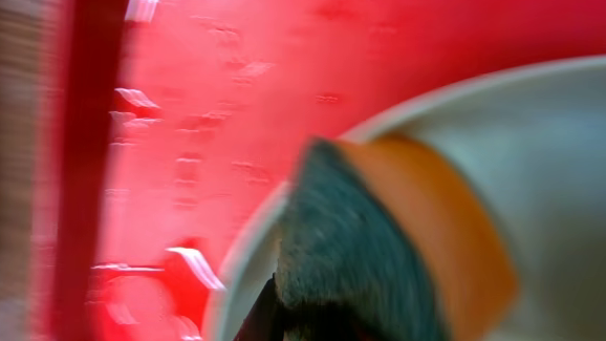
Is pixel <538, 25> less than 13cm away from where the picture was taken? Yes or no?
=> Yes.
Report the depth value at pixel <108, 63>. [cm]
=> About 10.5cm.
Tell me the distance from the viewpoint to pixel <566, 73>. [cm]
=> About 8.0cm.
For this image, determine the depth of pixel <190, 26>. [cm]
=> About 10.1cm.
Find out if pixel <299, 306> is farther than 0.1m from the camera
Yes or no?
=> No.
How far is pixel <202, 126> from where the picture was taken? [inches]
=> About 4.2in.
